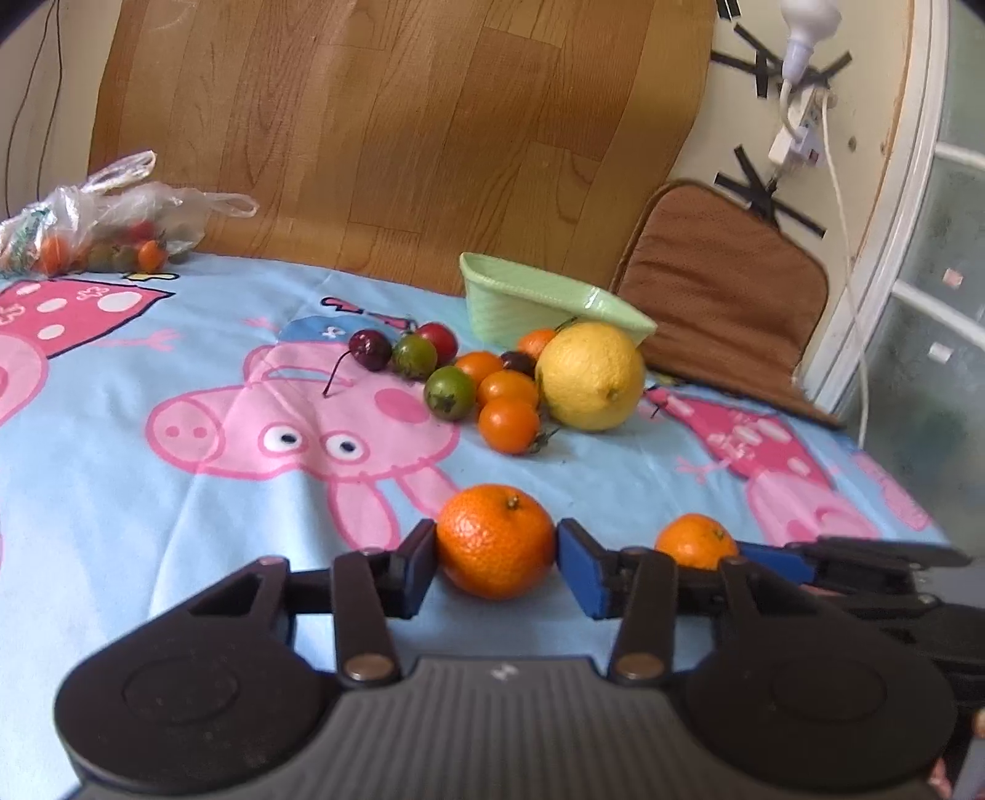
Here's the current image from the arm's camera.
[request] Seen from the camera, does the brown cushion at (737,301) appear farther or closer than the small orange fruit at (497,545)?
(1) closer (2) farther
[reply] (2) farther
[request] If the gripper picked up the pale green basket at (511,298), would it bring it closer to the camera or farther from the camera to place it at the small orange fruit at (497,545)?
(1) farther (2) closer
[reply] (2) closer
[request] The brown cushion at (737,301) is the destination. Which way should the red fruit at (442,340) be pushed: left or right?
(1) left (2) right
[reply] (2) right
[request] Is the small orange fruit at (497,545) narrow enough for the robot's fingers, which open to 7 centimetres?
(1) Yes (2) No
[reply] (1) Yes
[request] Pretend the robot grabs the small orange fruit at (497,545) and brings it to the brown cushion at (737,301). Does the gripper carry it left or right in the frame?
(1) right (2) left
[reply] (1) right
